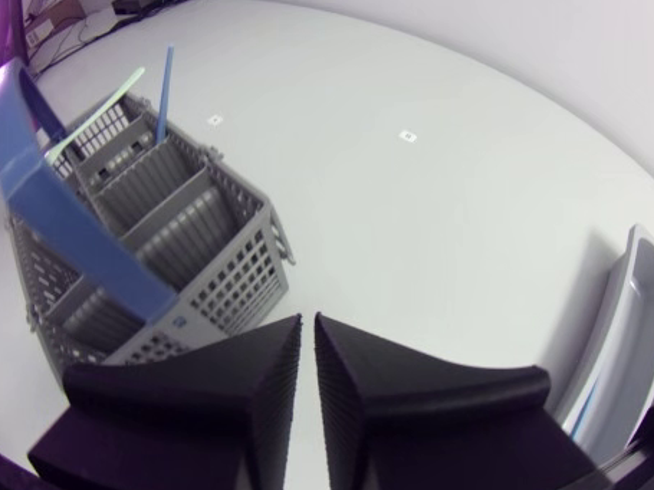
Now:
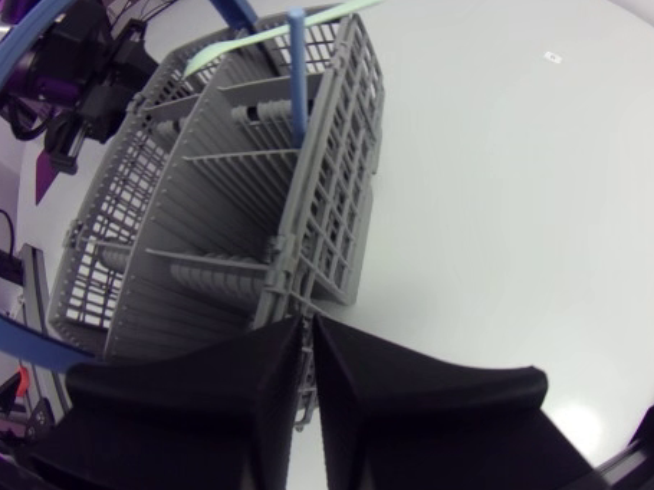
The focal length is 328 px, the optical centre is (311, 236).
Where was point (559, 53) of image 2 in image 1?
[416, 131]
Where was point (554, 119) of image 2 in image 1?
[392, 200]
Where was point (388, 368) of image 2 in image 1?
on the gripper
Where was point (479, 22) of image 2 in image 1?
[344, 101]
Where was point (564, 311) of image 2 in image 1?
hidden
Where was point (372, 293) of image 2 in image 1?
hidden
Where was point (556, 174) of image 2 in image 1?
[383, 253]
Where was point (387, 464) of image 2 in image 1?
on the gripper
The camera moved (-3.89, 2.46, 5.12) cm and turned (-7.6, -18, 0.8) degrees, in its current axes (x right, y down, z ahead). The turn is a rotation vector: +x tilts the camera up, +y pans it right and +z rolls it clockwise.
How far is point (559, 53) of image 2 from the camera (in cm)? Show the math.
Same point in image 1: (416, 131)
Lens distortion: too large to triangulate
Estimated depth ≈ 22.5 cm
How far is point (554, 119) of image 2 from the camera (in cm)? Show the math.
Same point in image 1: (392, 200)
Lens distortion: too large to triangulate
Estimated depth ≈ 20.5 cm
